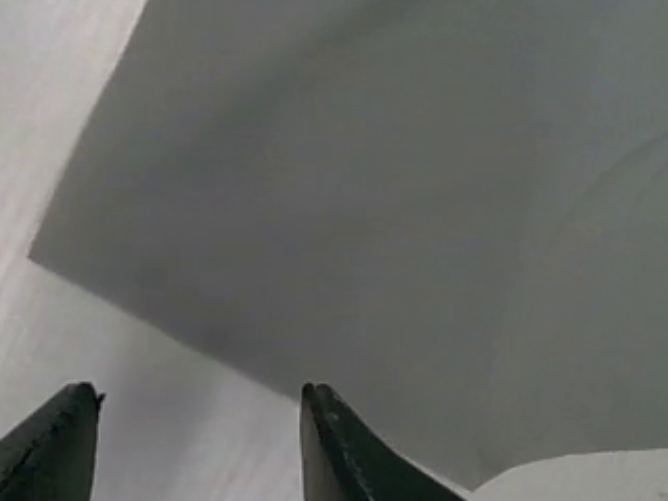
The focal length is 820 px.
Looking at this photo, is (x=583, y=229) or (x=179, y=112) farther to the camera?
(x=583, y=229)

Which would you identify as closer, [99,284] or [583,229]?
[99,284]

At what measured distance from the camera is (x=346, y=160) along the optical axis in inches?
7.57

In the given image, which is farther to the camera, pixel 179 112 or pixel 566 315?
pixel 566 315

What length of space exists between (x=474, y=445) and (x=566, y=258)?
5.2cm

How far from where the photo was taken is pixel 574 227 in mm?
206

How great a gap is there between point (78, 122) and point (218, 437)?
8.2 centimetres

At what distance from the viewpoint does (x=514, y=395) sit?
21.0 cm

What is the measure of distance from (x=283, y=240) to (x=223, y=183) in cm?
2.0

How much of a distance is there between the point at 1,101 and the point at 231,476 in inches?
4.10

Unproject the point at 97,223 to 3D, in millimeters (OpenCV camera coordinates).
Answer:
(-55, -6, 183)

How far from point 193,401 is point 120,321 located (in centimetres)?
2.6

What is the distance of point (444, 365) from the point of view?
205mm

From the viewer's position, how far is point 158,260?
18.7cm

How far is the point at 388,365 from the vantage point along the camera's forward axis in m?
0.202

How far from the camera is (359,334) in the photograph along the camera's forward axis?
0.199 m

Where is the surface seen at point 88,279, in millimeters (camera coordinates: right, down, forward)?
(-57, 7, 185)

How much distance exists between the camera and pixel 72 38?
17.6 centimetres

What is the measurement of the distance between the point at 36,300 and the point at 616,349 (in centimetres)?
14.3

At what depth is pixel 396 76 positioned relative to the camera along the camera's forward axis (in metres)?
0.192

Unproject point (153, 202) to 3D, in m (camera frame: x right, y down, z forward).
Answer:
(-0.042, -0.011, 0.185)
